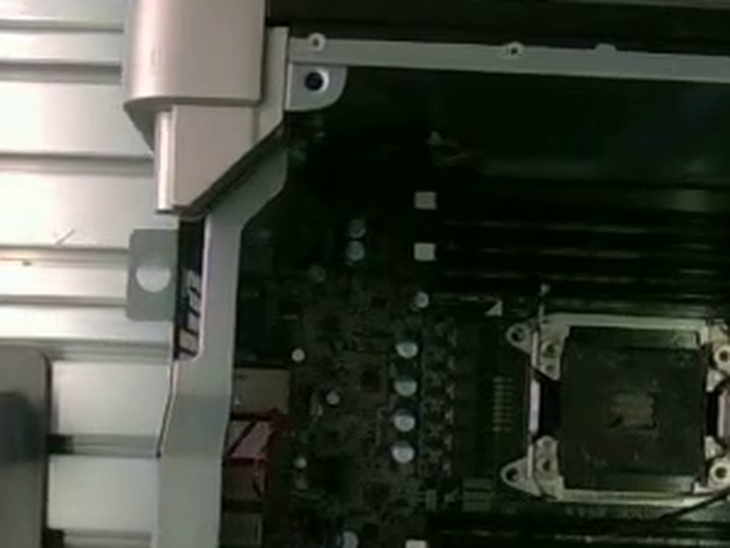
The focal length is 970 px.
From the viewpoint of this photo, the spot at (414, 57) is 250 mm away.
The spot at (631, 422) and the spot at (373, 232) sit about 128 mm from each other.
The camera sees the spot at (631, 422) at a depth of 388 mm.
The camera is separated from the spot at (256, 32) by 247 mm.
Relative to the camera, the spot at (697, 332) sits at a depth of 394 mm.
